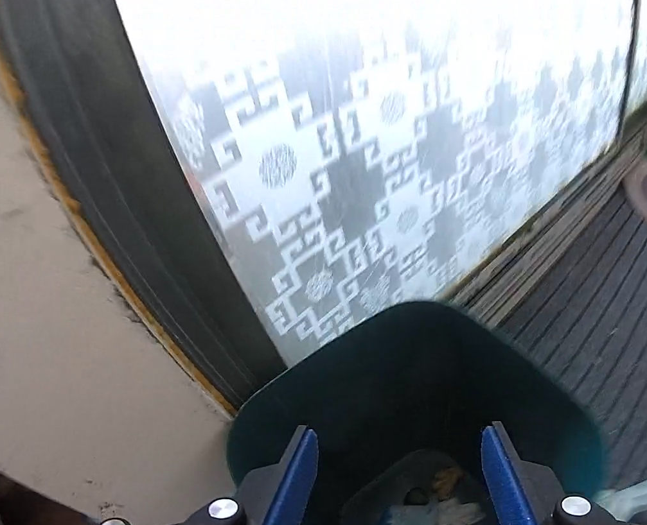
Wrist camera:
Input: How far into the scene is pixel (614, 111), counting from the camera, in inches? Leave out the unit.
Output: 25.1
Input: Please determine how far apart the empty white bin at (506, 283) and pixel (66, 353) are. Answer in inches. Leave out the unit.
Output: No empty white bin visible.
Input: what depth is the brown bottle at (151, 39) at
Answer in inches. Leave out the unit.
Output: Not in the image.
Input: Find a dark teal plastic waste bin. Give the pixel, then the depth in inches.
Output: (567, 429), 8.8 inches
